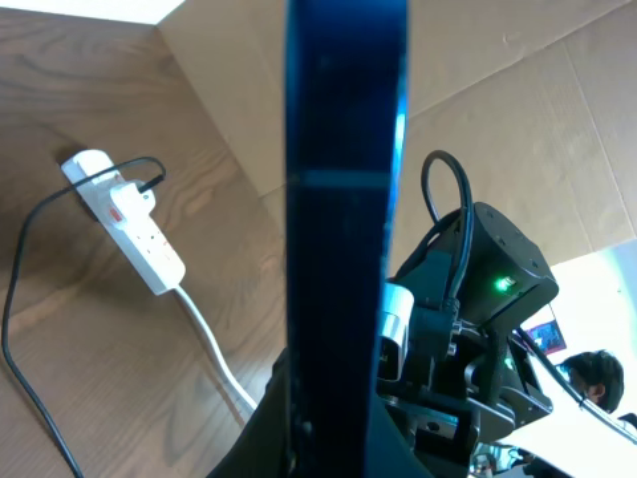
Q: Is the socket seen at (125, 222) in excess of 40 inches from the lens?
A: No
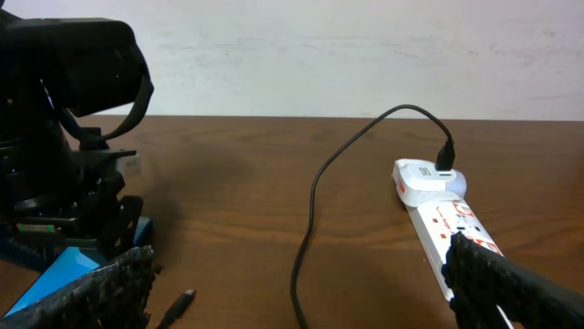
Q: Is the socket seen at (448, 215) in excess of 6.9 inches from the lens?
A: Yes
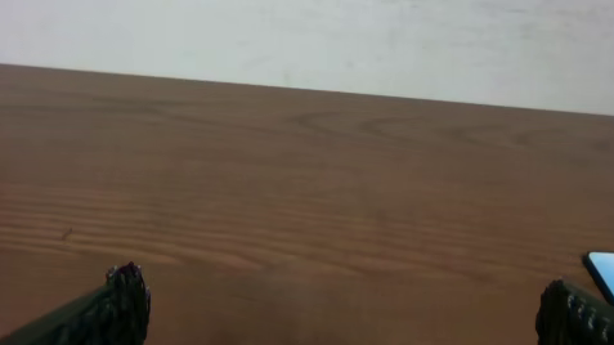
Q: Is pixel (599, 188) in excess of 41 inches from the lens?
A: No
